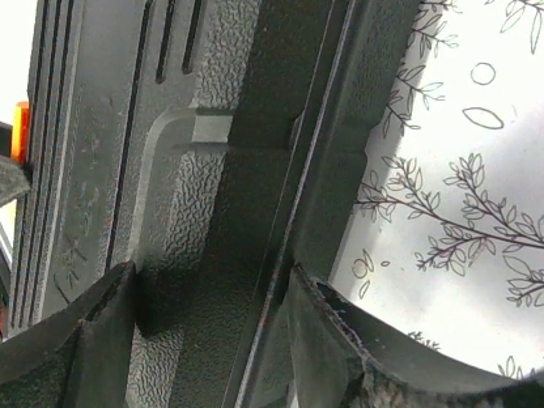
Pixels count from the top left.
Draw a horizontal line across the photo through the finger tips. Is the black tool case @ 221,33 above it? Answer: yes
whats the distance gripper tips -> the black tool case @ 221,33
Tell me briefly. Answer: approx 6.8 cm
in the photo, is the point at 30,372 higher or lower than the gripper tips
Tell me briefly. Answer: In the photo, the point at 30,372 appears lower than the gripper tips.
